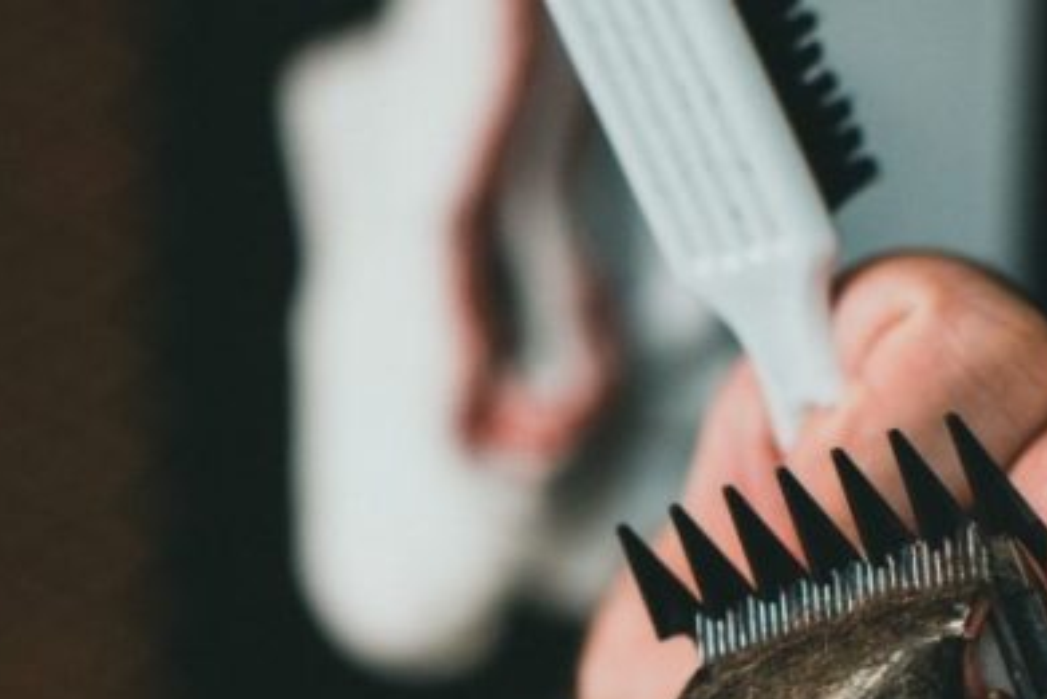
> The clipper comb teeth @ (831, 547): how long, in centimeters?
4.7 centimeters
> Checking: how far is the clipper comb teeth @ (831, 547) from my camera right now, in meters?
0.361 meters
